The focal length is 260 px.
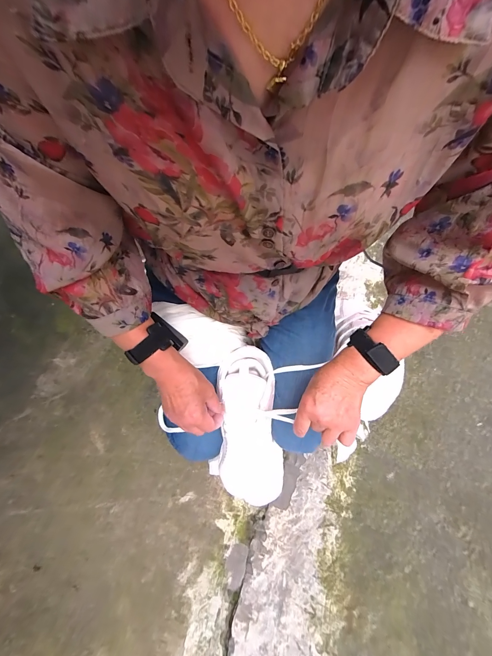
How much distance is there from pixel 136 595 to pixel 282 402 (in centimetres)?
79.8

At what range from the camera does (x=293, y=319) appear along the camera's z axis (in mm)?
457

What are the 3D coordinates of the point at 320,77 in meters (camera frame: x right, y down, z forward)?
(0.038, -0.126, 0.133)

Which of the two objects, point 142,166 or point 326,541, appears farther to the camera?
point 326,541

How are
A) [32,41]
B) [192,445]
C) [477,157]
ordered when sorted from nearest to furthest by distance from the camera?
1. [32,41]
2. [477,157]
3. [192,445]

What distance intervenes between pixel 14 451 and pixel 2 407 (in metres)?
0.166

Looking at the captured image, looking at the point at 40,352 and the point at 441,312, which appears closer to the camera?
the point at 441,312

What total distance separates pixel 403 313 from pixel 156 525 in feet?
2.930

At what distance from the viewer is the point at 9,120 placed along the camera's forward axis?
176mm

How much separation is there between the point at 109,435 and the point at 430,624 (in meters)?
1.078

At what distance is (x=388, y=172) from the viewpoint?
0.628 ft

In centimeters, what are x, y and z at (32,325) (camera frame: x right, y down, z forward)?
(-72.7, -0.9, 90.0)

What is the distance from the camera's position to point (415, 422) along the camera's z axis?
0.863 metres

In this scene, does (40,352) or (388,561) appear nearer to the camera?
(388,561)

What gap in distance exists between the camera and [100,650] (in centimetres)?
71.4

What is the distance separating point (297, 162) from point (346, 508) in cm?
93.2

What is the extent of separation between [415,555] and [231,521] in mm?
553

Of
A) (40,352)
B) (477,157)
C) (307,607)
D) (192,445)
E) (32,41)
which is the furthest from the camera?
(40,352)

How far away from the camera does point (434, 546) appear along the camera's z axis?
2.594ft

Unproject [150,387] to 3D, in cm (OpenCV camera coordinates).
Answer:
(-30.7, 18.9, 84.7)

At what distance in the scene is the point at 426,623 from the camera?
747 mm

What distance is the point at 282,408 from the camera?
0.433 m

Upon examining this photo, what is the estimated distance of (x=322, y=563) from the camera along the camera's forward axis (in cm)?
76.0
